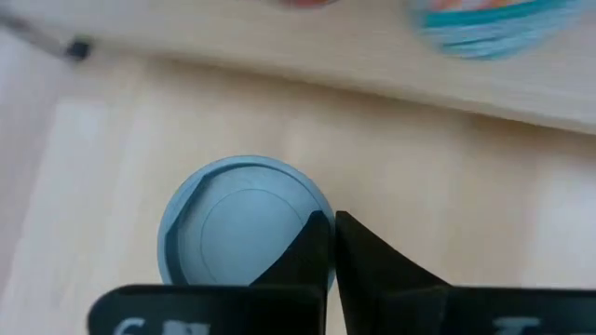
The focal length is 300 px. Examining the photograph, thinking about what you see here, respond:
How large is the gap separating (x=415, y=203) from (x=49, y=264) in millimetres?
209

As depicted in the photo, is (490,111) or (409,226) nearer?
(490,111)

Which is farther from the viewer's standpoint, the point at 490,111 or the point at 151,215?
the point at 151,215

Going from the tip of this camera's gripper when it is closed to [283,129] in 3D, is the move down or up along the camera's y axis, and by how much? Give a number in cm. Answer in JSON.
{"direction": "up", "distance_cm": 4.2}

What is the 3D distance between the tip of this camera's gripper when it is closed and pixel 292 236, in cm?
1.5

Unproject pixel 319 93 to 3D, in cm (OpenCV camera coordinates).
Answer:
(1.1, -4.3, 16.8)

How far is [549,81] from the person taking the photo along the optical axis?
11.9cm

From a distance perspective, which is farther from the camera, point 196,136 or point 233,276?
point 196,136

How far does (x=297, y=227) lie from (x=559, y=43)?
0.13 meters

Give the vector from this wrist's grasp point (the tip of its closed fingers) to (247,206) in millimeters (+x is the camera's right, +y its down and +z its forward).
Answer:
(-31, -6, 6)

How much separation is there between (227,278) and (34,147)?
0.15 metres

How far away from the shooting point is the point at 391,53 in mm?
122

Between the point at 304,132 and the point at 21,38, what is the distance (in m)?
0.18

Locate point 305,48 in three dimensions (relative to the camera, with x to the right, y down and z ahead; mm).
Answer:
(2, -50, 124)

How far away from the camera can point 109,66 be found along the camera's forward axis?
175 mm

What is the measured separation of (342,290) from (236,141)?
0.11 metres

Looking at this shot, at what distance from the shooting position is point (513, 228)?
0.527ft

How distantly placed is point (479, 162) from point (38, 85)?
0.842 feet

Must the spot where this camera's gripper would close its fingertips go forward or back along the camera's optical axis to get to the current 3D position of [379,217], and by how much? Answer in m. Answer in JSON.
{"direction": "forward", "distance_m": 0.054}

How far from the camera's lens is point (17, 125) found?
0.17 meters

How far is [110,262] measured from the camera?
0.17 m

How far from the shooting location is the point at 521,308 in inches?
1.39

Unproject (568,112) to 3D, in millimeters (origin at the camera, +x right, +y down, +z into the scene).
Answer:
(107, -24, 120)

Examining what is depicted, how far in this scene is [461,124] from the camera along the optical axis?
0.16 metres

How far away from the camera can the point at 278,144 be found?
0.17 metres
